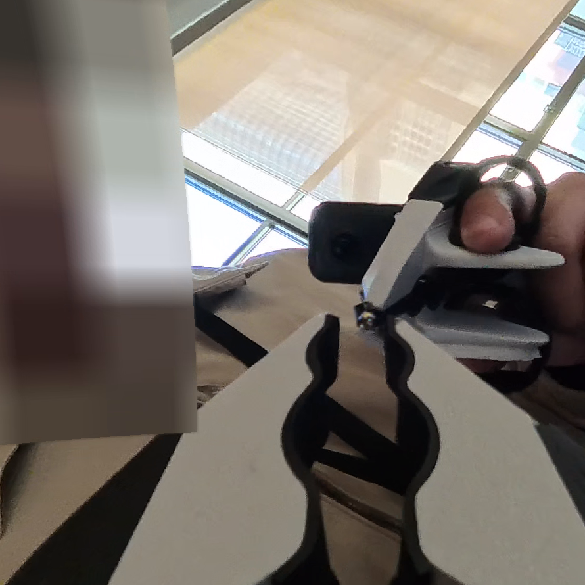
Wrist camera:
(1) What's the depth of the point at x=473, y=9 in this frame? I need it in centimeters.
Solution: It's roughly 308.0 cm from the lens.
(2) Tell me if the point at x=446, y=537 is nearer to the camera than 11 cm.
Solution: yes
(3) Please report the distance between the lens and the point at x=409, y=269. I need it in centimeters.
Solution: Somewhere near 16.5 cm.
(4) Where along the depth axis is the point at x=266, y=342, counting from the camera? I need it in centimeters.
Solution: Roughly 36.3 cm from the viewpoint.
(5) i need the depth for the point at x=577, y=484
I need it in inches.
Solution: I'd say 2.9 in.
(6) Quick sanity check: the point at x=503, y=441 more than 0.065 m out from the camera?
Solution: yes
